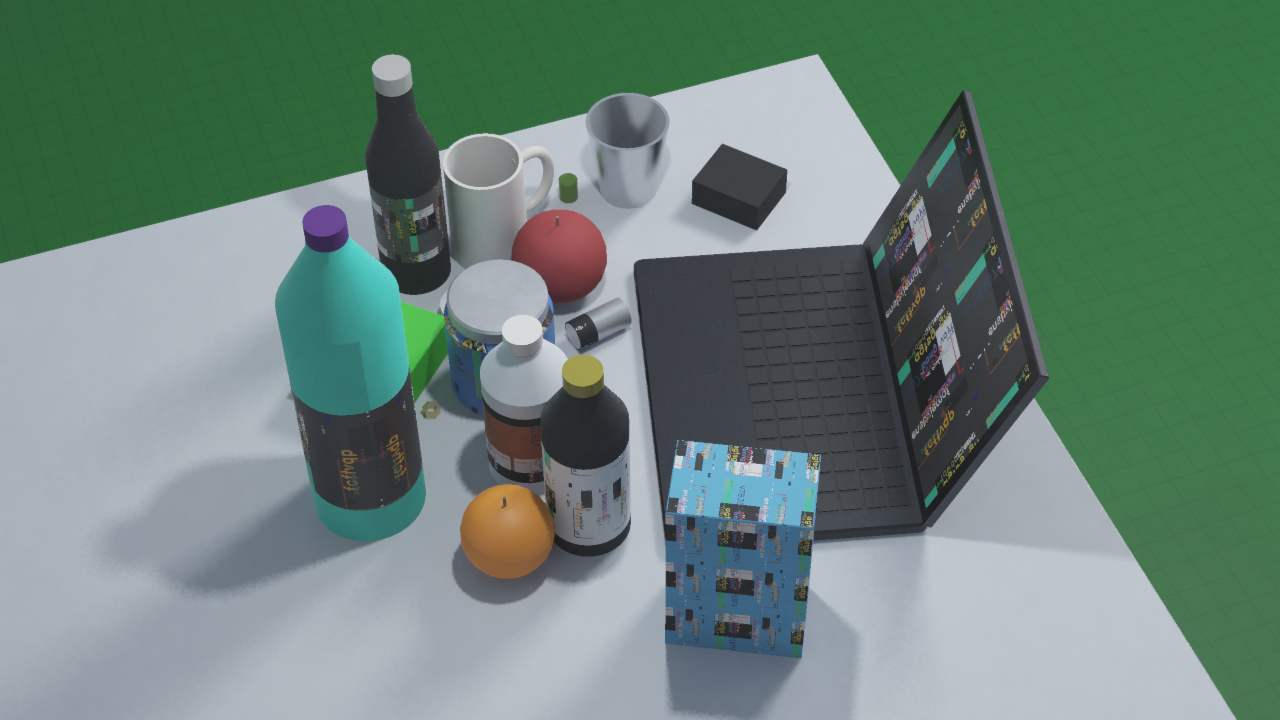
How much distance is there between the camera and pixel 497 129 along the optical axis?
3.263m

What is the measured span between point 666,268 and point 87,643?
0.571m

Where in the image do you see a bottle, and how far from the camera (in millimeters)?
(586, 461), 1596 millimeters

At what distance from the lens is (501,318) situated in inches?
67.09

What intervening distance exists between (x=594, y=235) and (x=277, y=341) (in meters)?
0.280

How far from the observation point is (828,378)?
5.854 feet

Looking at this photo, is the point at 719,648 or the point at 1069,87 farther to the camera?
the point at 1069,87

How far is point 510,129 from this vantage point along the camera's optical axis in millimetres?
3263

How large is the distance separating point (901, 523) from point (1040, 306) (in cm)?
139.7

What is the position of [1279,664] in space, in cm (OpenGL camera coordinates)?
(77.3, -36.8, -264.7)

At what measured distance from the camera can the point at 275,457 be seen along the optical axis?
175.1 cm

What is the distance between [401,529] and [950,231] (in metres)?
0.491

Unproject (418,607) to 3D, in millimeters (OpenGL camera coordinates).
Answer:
(-168, -187, -1657)

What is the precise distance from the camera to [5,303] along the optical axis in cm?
186.1

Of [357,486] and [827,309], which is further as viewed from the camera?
[827,309]

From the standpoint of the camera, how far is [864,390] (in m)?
1.777

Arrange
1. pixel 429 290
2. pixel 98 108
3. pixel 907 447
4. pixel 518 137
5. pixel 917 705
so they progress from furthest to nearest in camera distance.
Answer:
pixel 98 108 > pixel 518 137 > pixel 429 290 > pixel 907 447 > pixel 917 705

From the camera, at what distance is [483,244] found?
6.071ft
